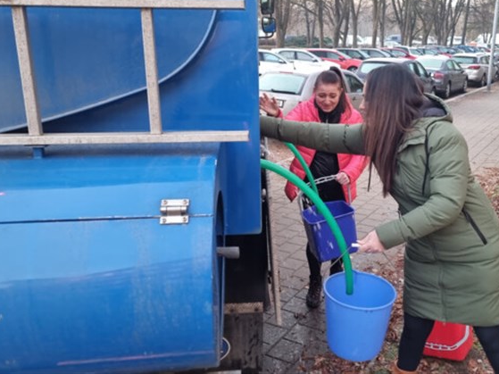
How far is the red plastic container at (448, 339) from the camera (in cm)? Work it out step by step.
Opposite edges: (428, 337), (472, 345)
True size ≈ 27.6 cm
Size in the image = √((472 - 428)² + (345 - 337)²) = 45 px
Focal length ≈ 490 px
Distance from the camera = focal length · true size / size in the image = 490 · 27.6 / 45 = 300.5 cm
